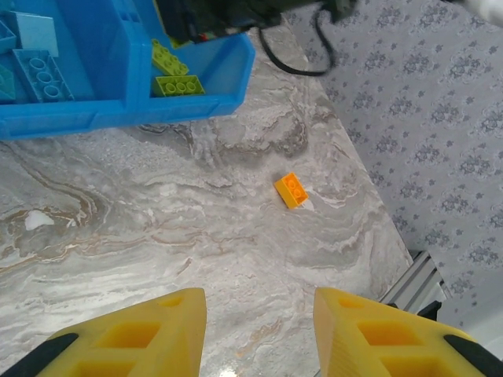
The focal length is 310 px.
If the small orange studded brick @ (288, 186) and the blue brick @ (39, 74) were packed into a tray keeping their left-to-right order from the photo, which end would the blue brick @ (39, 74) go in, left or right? left
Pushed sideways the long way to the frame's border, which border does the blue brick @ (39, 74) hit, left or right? right
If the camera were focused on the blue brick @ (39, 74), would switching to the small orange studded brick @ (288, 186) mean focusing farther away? yes
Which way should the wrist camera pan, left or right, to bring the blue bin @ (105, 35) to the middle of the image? left
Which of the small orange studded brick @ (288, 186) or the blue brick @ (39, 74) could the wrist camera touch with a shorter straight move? the blue brick
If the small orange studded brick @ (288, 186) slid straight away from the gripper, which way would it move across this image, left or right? right
